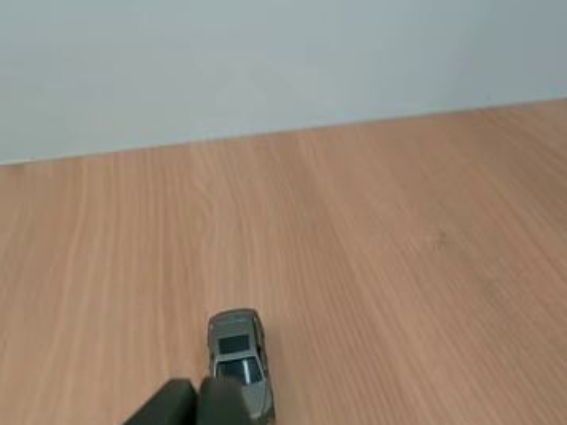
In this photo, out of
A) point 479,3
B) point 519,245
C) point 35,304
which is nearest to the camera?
point 35,304

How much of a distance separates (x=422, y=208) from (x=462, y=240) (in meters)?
0.040

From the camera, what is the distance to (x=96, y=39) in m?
0.433

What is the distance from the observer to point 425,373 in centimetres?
28.5

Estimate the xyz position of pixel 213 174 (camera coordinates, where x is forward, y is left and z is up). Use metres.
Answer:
(0.444, 0.051, 0.027)

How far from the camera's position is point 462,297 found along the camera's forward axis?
0.326 metres

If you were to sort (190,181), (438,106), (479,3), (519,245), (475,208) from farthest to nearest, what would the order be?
(438,106)
(479,3)
(190,181)
(475,208)
(519,245)

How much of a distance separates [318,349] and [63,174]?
0.834 feet

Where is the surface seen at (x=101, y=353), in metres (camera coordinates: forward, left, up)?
(0.301, 0.090, -0.070)

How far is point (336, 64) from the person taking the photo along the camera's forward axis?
0.477m

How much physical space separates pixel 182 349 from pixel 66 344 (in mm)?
60

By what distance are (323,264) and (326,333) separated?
55 mm

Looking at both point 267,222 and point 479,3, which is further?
point 479,3

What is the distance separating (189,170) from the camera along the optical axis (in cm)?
45.0

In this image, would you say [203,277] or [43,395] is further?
[203,277]

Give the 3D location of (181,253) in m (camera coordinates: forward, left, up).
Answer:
(0.368, 0.061, -0.025)

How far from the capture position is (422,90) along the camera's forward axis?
1.643 feet

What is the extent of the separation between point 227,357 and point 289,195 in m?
0.169

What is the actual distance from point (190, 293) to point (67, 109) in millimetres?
202

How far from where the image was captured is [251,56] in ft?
1.509

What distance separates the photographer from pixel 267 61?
0.465 metres

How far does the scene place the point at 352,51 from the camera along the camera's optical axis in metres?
0.473

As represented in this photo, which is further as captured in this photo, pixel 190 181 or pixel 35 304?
pixel 190 181
